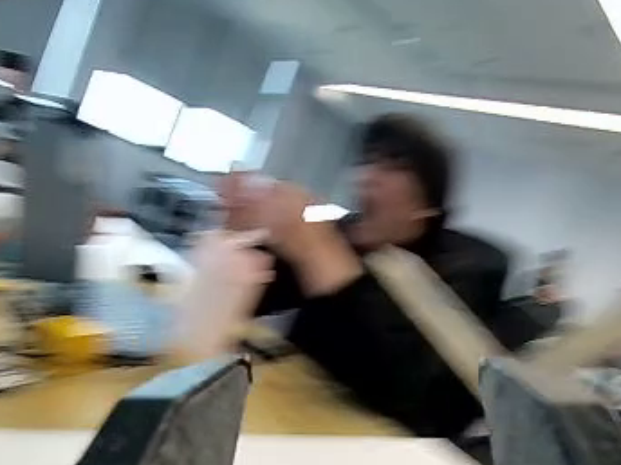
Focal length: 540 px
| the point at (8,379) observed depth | 0.50 m |
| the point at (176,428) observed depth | 0.07 m |
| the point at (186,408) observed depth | 0.07 m |
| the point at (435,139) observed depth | 0.93 m |
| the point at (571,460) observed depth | 0.06 m |
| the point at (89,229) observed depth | 0.66 m |
